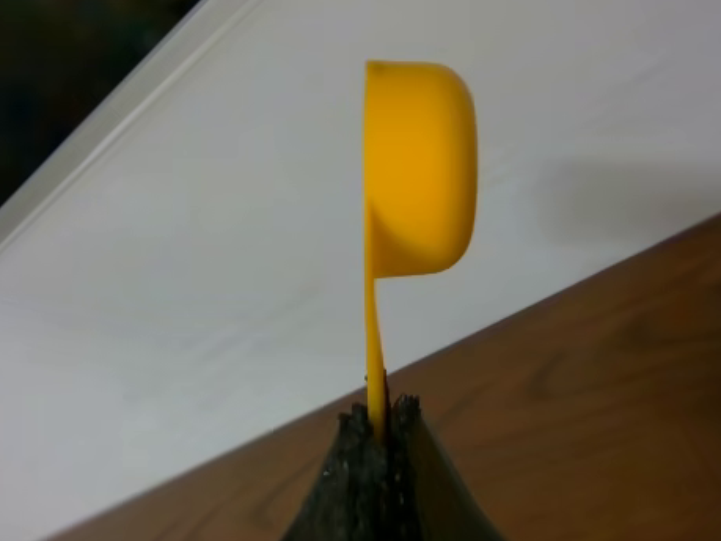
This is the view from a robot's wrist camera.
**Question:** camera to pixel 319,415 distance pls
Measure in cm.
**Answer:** 59.5 cm.

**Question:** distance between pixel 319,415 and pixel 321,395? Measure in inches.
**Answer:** 1.1 in.

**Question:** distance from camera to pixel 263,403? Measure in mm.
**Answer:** 597 mm.

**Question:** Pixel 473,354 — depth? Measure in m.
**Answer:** 0.506 m.

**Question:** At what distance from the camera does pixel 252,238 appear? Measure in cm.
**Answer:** 45.8 cm.

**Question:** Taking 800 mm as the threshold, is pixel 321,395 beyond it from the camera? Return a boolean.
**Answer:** False

